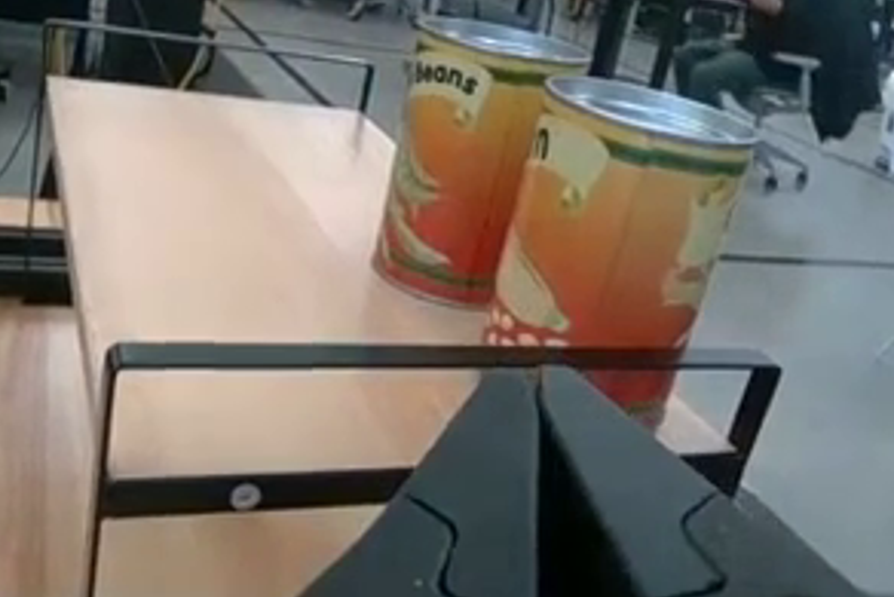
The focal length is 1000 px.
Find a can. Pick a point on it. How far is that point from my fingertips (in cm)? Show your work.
Where the fingertips would meet: at (518, 415), depth ≈ 10.9 cm
Can: at (638, 163), depth ≈ 28.1 cm
Forward = object depth - fingertip depth = 28.1 - 10.9 = 17.2 cm
Right of the fingertips ≈ 5.1 cm
Down from the fingertips ≈ -4.2 cm
Straight-line distance = sqrt(forward^2 + right^2 + down^2) = sqrt(17.2^2 + 5.1^2 + (-4.2)^2) = 18.4 cm
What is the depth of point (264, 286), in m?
0.369
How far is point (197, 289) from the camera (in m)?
0.354
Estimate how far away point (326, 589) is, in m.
0.061
